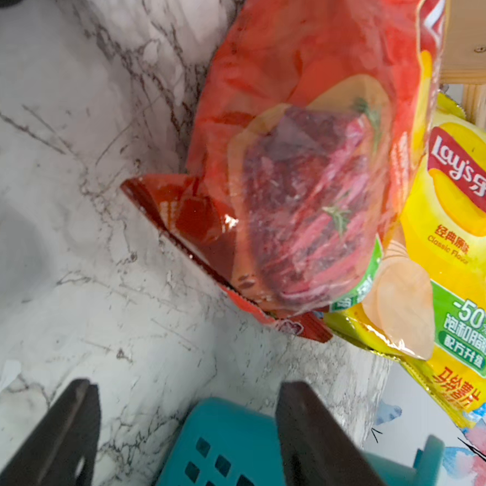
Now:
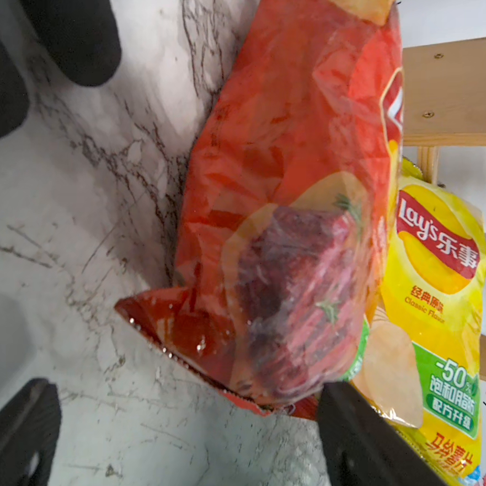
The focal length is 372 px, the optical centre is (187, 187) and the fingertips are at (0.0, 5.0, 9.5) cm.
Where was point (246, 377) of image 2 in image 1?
[248, 272]
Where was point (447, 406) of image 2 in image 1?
[459, 344]
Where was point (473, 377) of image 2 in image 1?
out of view
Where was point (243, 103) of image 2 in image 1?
[266, 9]
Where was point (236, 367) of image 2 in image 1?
[237, 259]
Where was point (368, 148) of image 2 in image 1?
[397, 54]
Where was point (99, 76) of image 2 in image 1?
out of view
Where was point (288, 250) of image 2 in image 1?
[296, 148]
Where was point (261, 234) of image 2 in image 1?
[271, 130]
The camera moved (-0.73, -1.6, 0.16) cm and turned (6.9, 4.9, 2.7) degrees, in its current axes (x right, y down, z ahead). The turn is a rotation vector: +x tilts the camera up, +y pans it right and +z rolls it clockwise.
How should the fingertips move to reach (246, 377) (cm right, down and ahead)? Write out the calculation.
Match in image 1: (248, 272)
Lens distortion: small, but non-square pixels can throw off triangulation
Depth ≈ 11.3 cm
Right of the camera ≈ 1.8 cm
Down from the camera ≈ 5.4 cm
From the fingertips = (right, down, depth) - fingertips = (1.8, 5.4, 11.3) - (0.0, 5.0, 9.5) = (1.8, 0.4, 1.8) cm
Between the fingers? maybe
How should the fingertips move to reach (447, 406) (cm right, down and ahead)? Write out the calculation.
Match in image 1: (459, 344)
Lens distortion: small, but non-square pixels can throw off triangulation
Depth ≈ 22.3 cm
Right of the camera ≈ 15.6 cm
Down from the camera ≈ 12.4 cm
From the fingertips = (right, down, depth) - fingertips = (15.6, 12.4, 22.3) - (0.0, 5.0, 9.5) = (15.6, 7.4, 12.8) cm
Between the fingers? no
